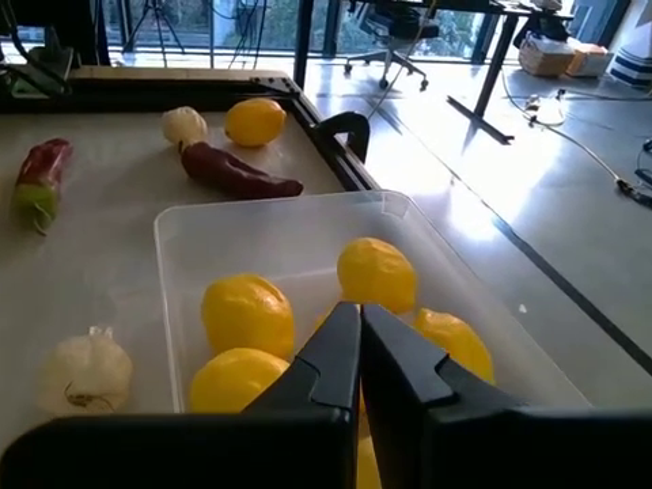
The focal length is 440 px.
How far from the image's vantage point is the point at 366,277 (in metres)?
0.296

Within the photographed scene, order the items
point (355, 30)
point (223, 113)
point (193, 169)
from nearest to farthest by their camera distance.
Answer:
point (193, 169), point (223, 113), point (355, 30)

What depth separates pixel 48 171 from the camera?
1.208ft

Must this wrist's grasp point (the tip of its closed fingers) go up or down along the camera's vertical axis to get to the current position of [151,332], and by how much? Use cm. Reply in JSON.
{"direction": "down", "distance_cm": 3.9}

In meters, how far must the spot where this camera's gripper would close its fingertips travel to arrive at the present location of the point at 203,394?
0.145

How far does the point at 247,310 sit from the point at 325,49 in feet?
12.402

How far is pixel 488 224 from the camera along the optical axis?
84.70 inches

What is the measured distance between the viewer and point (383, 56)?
12.157 feet

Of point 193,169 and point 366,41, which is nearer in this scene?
point 193,169

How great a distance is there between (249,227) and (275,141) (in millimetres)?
249

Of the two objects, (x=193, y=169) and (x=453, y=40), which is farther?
(x=453, y=40)

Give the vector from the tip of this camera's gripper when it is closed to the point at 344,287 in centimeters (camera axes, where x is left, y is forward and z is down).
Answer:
(-0.3, 19.8, 1.1)

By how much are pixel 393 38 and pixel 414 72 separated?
0.486 meters

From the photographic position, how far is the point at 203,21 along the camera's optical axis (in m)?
3.302

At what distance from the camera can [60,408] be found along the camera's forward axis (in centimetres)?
22.0

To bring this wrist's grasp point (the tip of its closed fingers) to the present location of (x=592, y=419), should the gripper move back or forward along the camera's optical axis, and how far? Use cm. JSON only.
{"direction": "back", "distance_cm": 7.4}

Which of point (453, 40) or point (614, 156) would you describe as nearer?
point (614, 156)

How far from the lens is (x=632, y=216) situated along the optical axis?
2.390 metres

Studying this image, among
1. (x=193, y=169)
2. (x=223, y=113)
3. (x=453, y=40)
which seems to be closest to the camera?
(x=193, y=169)

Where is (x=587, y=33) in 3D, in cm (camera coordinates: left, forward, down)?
(-276.6, 463.7, -223.8)

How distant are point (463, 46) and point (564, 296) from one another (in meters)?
3.103

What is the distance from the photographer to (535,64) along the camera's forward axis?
14.007ft

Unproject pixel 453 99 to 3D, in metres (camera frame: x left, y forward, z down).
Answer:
(-0.998, 3.466, -1.139)

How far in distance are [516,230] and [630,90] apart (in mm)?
3664

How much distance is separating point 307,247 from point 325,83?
337.2 centimetres

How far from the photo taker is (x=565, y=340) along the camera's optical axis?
1581 millimetres

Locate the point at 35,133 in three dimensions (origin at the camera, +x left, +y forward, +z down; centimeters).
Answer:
(32.0, 47.9, -12.2)
